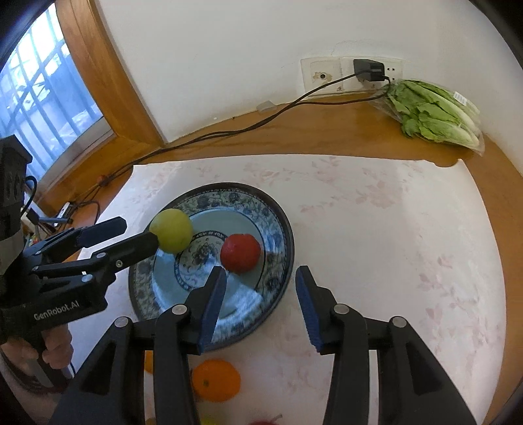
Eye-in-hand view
For the tomato versus the orange, closer to the camera is the orange.
Relative to the camera, the apple sits at a depth of 175 mm.
The real-world distance between the apple at (171, 230) and the pale floral cloth at (376, 235) is approximately 189 mm.
The tomato is roughly 35 mm across.
